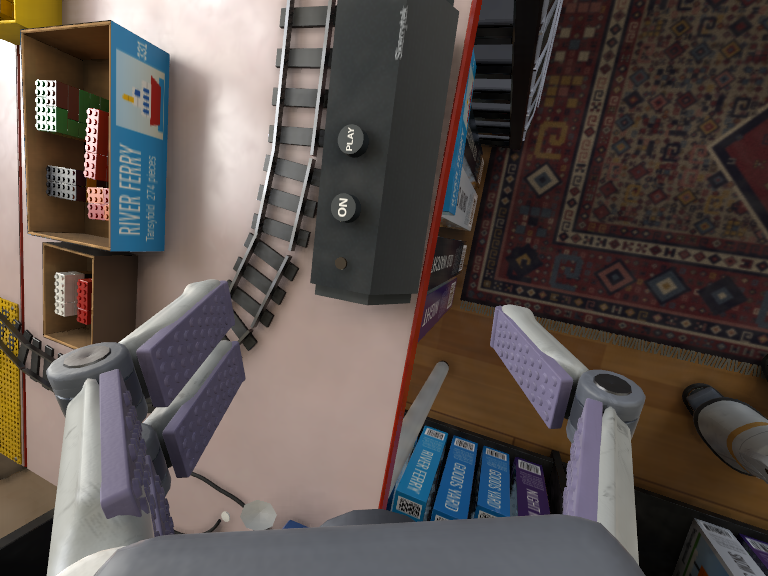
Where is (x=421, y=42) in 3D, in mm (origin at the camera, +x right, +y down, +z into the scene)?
(22, -146, 203)

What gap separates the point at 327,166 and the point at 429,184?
0.226 ft

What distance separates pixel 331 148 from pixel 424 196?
6.8 centimetres

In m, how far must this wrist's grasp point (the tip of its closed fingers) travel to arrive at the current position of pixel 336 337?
0.191

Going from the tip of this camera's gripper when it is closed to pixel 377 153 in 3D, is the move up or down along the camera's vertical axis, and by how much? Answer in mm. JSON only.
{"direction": "up", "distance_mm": 100}

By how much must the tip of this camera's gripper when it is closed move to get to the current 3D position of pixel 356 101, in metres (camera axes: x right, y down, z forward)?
(-0.010, -0.132, 0.076)

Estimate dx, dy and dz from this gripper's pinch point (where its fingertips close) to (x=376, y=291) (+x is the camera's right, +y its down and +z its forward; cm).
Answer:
(0.2, -1.7, 9.0)

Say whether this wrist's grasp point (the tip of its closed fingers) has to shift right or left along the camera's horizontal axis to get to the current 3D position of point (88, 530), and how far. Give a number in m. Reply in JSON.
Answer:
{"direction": "left", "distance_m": 0.034}

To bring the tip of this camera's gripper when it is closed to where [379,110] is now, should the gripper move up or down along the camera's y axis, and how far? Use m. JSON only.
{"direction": "up", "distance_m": 0.125}

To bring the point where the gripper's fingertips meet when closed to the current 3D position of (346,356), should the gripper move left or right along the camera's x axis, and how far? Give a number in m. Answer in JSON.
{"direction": "left", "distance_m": 0.028}

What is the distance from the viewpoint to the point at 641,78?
2.617 feet

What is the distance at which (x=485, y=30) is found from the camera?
0.439m

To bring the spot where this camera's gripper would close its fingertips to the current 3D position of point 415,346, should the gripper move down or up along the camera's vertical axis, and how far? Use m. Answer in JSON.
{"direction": "down", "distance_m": 0.034}

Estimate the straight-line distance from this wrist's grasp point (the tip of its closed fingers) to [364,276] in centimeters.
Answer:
9.1

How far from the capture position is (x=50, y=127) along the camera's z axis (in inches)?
13.35

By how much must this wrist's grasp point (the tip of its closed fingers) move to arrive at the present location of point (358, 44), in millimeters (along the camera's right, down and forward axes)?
(-9, -164, 72)

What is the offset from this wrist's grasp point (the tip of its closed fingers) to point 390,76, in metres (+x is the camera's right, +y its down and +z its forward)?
(0.010, -0.142, 0.067)

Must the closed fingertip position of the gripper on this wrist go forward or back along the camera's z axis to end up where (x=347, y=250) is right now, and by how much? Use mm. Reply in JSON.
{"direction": "forward", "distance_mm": 88}

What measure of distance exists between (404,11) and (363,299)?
16.8 centimetres

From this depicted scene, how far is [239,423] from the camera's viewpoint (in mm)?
368
